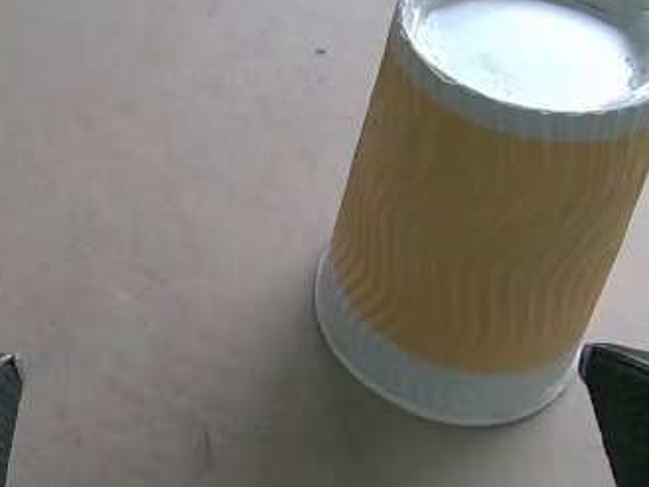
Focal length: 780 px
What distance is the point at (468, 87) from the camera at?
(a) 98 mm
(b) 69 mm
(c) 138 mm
c
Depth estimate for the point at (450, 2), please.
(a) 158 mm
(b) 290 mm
a
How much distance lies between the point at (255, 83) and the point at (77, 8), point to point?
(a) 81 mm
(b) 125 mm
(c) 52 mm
a
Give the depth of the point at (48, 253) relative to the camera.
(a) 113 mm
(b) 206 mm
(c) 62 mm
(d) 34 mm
b
